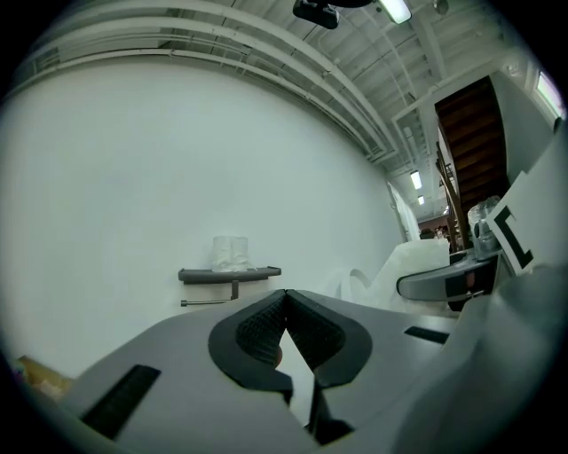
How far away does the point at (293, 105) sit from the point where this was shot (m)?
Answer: Somewhere near 1.069 meters.
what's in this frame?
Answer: A fisheye wrist-cam view of a black two-fingered gripper in front of a big white wall, with a grey bar-shaped object, a clear plastic-looking item, exposed ceiling pipes and a dark staircase on the right.
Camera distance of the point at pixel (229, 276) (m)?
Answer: 0.337 meters from the camera.
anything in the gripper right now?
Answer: nothing clearly visible in its grip
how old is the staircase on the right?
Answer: can't tell from the photo
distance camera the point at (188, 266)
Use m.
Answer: 0.363 meters.
